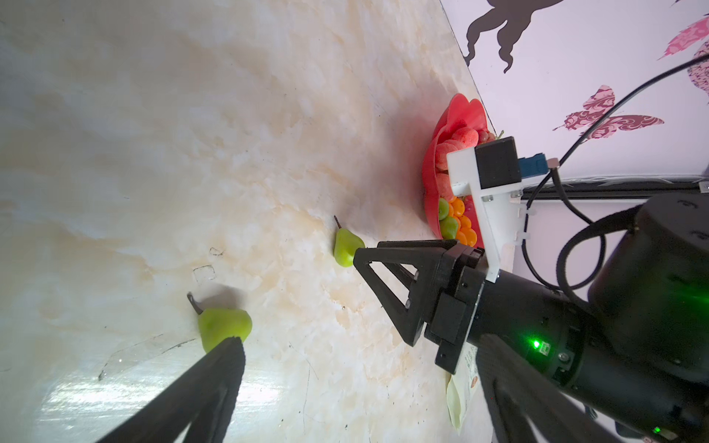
How big is the gap between the gripper tips and the fruit bowl at (463, 114)? Use a full sentence. From the fingertips, the distance to the fruit bowl at (463, 114) comes to 41.0 centimetres.
Tell me whether the jaws would still fall short of the pear at (222, 323) once pushed 3 centimetres along their axis. yes
Which way is the pear at (222, 323) from the fingertips, left or right, and how far? Use a full sentence. With respect to the gripper tips, the lateral displacement of the pear at (222, 323) is 8.7 centimetres to the left.
